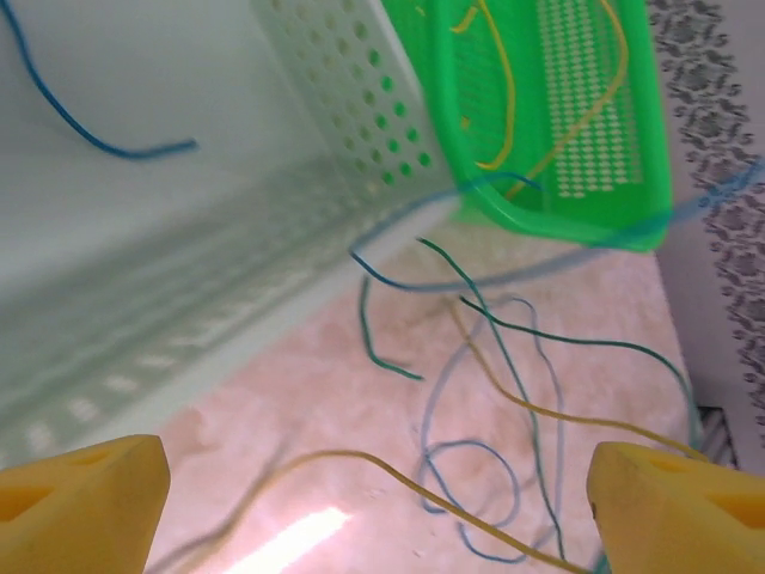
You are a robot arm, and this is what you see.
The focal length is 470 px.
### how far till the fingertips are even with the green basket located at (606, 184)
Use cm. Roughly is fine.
34

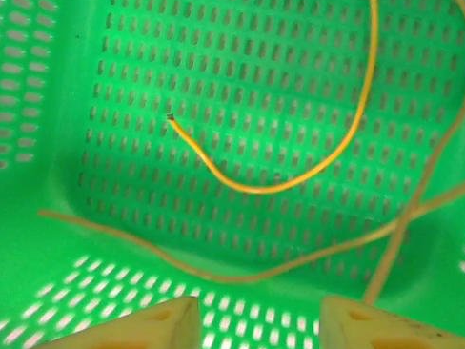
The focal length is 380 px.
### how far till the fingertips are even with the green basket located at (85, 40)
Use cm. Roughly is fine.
13

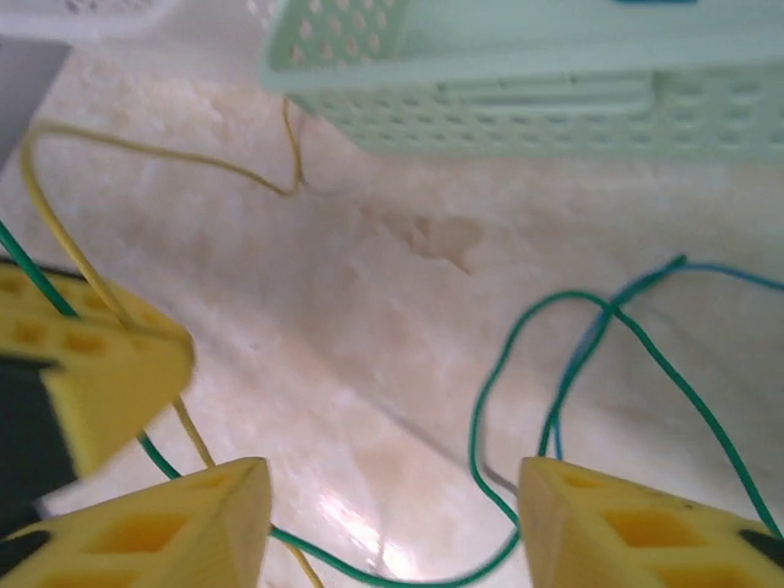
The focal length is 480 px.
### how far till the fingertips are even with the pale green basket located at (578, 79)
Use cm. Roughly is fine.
10

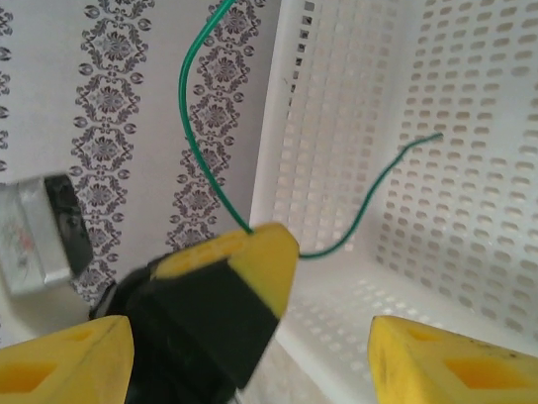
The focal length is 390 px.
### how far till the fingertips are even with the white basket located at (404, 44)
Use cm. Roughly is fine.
27

